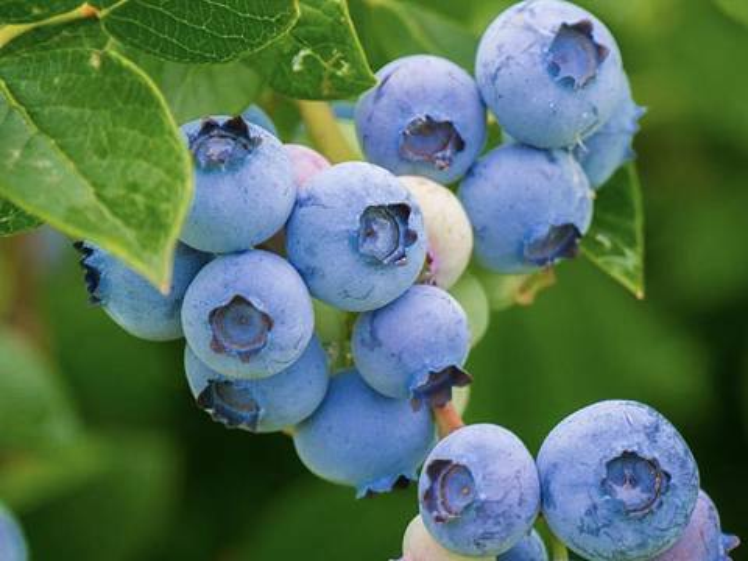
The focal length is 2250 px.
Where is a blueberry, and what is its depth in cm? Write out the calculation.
Position in the image: (357, 237)
Endpoints: (342, 164), (371, 309)
Apparent size = √((371 − 342)² + (309 − 164)²) = 148 px
Real size ≈ 1.5 cm
Depth = focal length × real size ÷ apparent size = 2250 × 1.5 ÷ 148 = 22.8 cm
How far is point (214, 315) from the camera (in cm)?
22.4
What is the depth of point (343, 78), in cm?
24.2
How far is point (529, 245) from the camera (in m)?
0.25
